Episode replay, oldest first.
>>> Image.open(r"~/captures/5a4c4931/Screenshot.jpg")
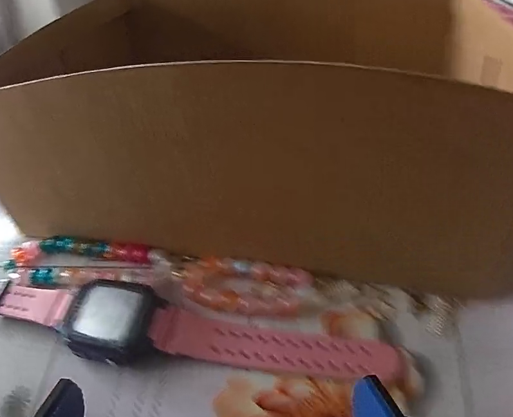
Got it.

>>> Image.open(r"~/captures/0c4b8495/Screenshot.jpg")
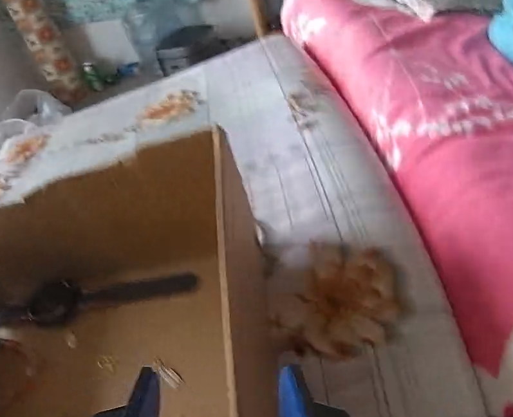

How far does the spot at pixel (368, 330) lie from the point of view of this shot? 0.218 m.
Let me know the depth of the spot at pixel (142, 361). 0.251 m.
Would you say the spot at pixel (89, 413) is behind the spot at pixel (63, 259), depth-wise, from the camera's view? No.
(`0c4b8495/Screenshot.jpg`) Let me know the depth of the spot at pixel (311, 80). 0.467 m.
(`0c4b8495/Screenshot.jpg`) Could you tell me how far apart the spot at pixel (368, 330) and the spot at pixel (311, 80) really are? 0.339 m.
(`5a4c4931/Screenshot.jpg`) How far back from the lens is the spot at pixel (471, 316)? 0.154 m.
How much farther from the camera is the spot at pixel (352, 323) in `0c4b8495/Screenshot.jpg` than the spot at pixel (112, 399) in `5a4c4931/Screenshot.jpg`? 0.089 m.
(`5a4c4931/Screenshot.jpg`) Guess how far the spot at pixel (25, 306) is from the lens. 0.172 m.
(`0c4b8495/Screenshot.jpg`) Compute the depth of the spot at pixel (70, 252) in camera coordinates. 0.287 m.
